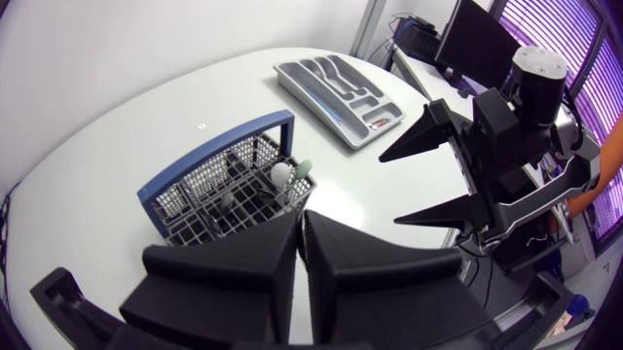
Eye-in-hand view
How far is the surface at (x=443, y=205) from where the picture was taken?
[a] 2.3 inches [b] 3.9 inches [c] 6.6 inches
[c] 6.6 inches
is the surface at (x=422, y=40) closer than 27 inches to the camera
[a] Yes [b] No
[b] No
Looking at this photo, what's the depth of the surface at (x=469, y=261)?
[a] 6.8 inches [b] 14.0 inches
[b] 14.0 inches
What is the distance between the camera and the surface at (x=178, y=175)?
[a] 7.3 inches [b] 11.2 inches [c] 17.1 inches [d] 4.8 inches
[a] 7.3 inches
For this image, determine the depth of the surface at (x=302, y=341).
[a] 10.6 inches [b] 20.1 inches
[a] 10.6 inches
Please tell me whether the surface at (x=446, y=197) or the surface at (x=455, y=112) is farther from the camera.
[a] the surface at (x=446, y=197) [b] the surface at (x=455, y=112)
[b] the surface at (x=455, y=112)
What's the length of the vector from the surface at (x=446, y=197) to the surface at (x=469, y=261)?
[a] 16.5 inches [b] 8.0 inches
[b] 8.0 inches
